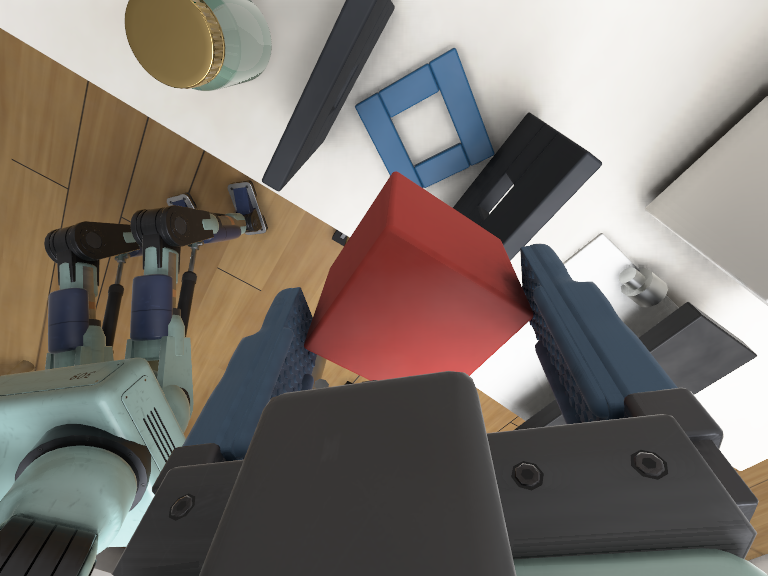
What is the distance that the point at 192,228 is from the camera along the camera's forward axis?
831 millimetres

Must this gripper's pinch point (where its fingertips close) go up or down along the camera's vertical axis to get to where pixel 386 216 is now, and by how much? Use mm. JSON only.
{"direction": "up", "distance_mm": 27}

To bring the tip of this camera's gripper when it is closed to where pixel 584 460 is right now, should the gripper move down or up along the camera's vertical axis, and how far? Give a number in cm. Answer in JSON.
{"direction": "down", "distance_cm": 2.4}

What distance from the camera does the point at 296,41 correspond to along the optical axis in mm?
344

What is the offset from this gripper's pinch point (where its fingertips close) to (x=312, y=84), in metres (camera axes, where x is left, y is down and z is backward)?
(0.052, -0.121, -0.068)

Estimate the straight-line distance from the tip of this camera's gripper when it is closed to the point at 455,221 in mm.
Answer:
36

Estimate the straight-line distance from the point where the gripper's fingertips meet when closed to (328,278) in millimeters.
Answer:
43

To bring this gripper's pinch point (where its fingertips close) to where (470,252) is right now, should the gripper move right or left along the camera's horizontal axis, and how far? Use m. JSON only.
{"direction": "right", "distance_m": 0.020}

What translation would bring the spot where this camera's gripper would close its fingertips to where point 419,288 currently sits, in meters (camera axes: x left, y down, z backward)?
(0.000, -0.003, 0.029)

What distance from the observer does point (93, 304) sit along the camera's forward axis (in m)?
0.810

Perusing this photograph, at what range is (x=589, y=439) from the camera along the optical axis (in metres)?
0.065

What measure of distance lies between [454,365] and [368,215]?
0.232 feet

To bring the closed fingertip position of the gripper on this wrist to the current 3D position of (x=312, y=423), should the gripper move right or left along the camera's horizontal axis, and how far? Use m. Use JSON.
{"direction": "left", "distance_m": 0.021}

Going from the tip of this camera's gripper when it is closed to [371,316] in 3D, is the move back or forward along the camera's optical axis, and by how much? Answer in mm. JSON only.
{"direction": "back", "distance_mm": 22}

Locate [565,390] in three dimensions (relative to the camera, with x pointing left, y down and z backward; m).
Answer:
(-0.052, 0.029, -0.113)

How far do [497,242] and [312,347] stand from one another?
92mm

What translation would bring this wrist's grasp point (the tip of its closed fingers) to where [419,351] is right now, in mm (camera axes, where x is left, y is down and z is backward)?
(-2, 20, 14)

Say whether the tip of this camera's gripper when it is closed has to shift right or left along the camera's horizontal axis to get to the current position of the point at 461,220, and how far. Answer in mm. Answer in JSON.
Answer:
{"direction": "right", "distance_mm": 22}

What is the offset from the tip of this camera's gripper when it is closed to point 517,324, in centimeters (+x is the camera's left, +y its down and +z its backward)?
(-3.4, 0.9, 2.3)
